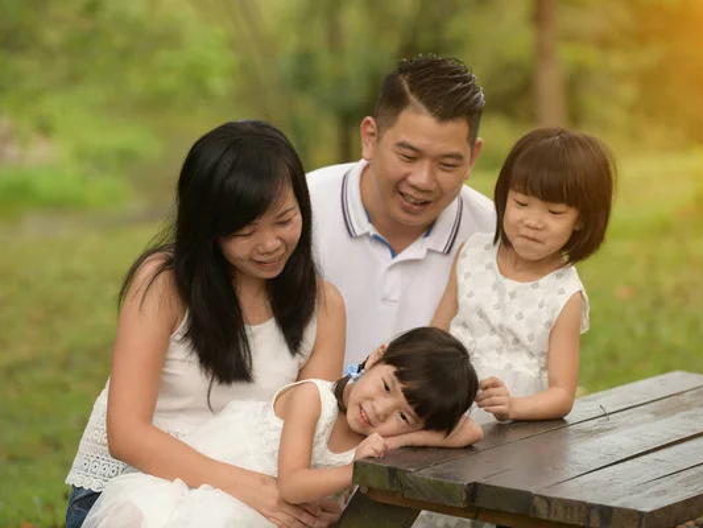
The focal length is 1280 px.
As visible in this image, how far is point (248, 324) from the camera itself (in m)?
3.71

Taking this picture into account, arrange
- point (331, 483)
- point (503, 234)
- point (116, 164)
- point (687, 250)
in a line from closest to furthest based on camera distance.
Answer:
point (331, 483) → point (503, 234) → point (687, 250) → point (116, 164)

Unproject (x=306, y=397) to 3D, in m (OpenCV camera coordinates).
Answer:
(-0.12, 0.35, 3.35)

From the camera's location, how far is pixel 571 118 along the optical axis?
17114 millimetres

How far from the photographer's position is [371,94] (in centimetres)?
1439

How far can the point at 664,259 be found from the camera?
33.2 feet

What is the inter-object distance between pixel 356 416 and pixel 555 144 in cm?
103

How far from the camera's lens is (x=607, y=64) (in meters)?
17.1

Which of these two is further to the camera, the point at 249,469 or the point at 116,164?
the point at 116,164

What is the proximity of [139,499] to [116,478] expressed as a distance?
0.60ft

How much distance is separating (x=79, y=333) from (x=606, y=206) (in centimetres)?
590

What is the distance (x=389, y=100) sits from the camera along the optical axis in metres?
4.25

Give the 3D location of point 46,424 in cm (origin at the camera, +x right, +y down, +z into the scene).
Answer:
(-167, 88, 701)

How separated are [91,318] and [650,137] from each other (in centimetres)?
1084

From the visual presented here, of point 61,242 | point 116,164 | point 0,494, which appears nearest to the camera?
point 0,494

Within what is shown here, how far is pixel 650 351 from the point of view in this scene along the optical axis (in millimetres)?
7938

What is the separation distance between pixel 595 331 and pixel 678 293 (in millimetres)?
1187

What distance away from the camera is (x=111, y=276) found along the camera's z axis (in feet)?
34.8

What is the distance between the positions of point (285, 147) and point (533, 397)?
0.98 meters

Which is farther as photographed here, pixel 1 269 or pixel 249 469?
pixel 1 269

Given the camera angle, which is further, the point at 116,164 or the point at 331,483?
the point at 116,164

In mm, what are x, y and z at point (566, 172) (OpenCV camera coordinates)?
(618, -264, 3692)

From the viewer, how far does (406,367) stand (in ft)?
10.6
